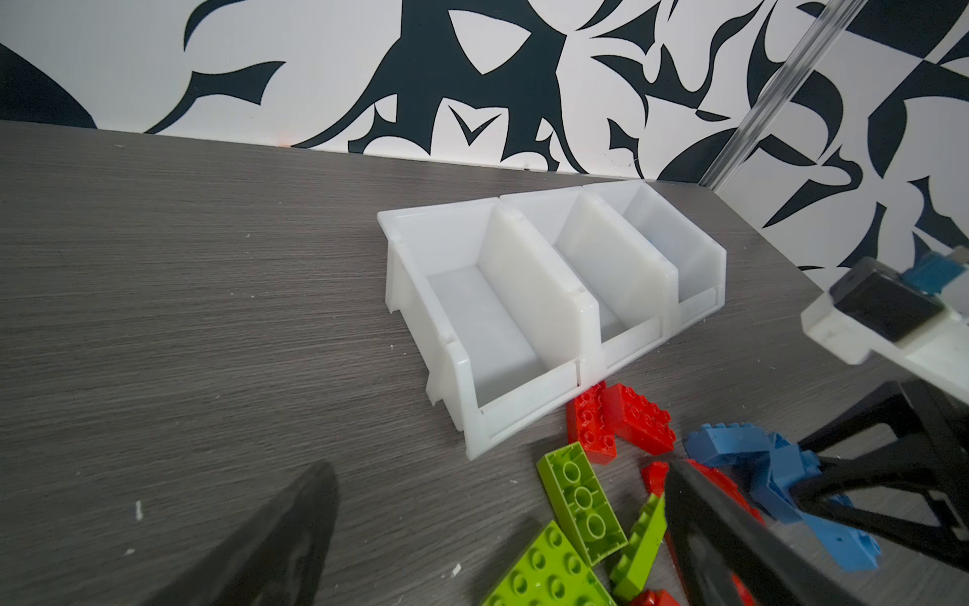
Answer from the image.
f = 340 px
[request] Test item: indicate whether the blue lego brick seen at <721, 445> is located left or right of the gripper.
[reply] Right
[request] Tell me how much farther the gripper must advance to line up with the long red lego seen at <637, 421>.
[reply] Approx. 140 mm
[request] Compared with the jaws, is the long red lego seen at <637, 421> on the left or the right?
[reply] Right
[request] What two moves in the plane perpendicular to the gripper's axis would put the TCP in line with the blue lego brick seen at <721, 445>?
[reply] Right 190 mm / down 145 mm
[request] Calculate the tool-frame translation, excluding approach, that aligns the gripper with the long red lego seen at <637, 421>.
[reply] Right 119 mm / down 126 mm
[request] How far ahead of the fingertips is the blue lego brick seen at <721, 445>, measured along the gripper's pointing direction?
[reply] Approx. 134 mm
